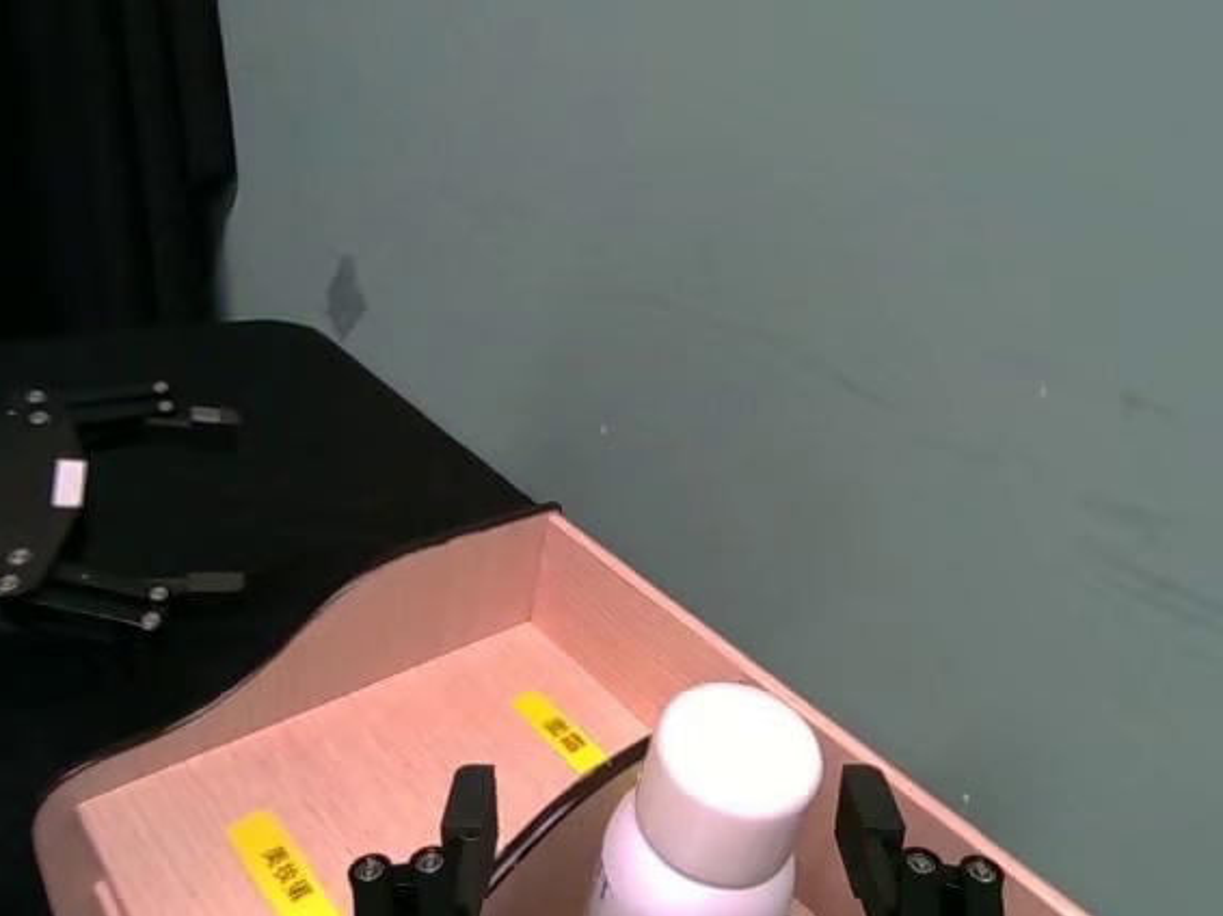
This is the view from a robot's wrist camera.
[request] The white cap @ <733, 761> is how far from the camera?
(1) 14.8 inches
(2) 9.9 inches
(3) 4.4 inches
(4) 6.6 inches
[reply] (4) 6.6 inches
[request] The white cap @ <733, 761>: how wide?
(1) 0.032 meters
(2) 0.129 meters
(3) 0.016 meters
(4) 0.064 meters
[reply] (1) 0.032 meters
